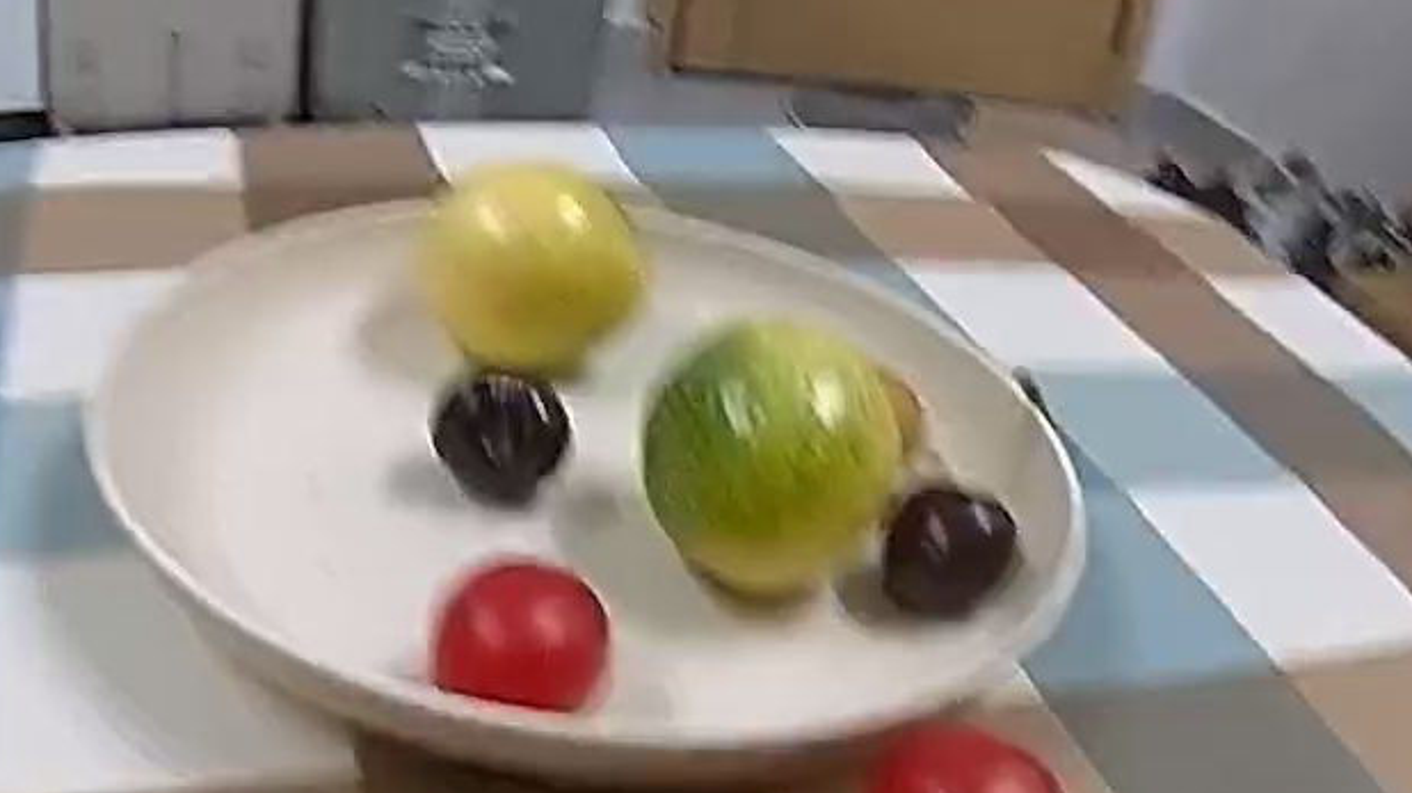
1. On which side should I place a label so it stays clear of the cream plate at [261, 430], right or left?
right
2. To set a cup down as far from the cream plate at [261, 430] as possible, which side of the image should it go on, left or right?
right
